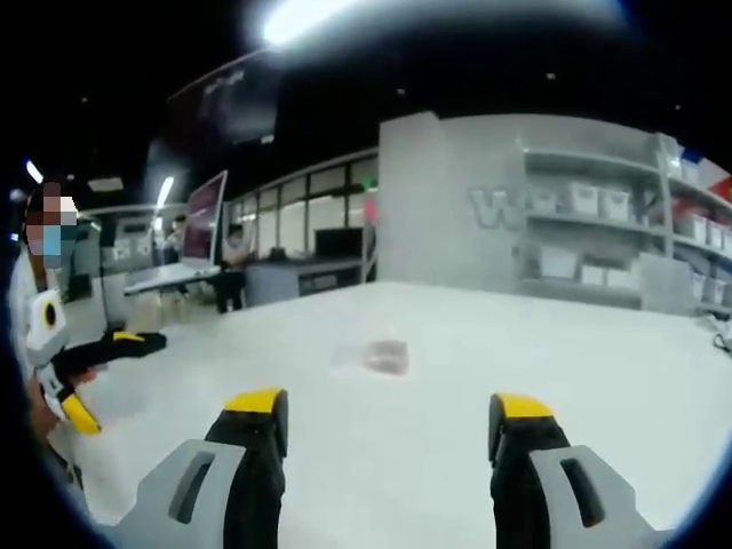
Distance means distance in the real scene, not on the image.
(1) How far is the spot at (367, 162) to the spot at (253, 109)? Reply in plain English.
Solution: 11.2 feet or so.
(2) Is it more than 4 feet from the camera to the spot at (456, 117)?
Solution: yes
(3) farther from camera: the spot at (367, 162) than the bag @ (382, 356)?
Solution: yes
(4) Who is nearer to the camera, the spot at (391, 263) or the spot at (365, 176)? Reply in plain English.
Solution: The closer one is the spot at (391, 263).
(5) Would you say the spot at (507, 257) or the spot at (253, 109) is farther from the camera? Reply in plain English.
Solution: Looks like the spot at (507, 257).
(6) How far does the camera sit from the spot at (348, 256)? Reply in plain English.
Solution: It's 9.5 feet away.
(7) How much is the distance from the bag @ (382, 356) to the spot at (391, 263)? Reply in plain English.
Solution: Estimated: 8.4 feet.
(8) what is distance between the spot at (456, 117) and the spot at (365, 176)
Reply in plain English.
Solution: About 5.7 feet.
